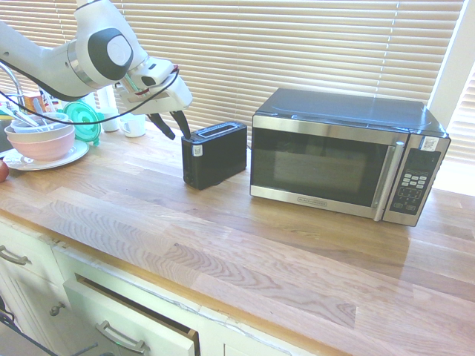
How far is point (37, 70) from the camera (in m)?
0.522
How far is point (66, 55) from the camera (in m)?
0.516
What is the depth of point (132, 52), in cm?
56.4
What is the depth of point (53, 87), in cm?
55.0
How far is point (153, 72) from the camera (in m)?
0.611
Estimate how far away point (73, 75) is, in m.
0.527
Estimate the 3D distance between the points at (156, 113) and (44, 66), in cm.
26.7
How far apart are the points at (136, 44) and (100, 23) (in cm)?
8.6
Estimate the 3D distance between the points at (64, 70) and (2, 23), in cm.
10.1
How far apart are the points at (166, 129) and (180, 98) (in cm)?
16.2
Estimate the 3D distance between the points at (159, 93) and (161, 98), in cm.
1.1
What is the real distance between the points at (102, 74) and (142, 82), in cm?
11.3
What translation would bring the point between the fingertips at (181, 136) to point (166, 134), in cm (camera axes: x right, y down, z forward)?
-4.0, -0.4, 0.1
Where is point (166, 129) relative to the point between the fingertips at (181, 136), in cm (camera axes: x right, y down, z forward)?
-3.9, -1.7, -0.4
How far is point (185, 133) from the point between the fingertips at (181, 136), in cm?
4.3
